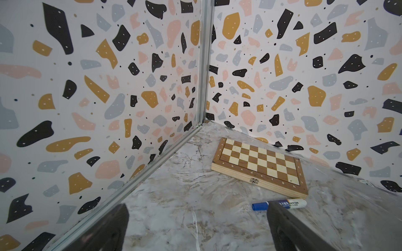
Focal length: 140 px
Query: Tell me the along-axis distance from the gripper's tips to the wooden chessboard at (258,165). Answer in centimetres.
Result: 24.6 centimetres
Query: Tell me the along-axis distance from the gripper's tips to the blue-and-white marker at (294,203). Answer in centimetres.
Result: 15.4 centimetres
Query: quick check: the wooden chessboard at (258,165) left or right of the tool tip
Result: right
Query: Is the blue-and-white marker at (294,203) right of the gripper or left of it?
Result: right
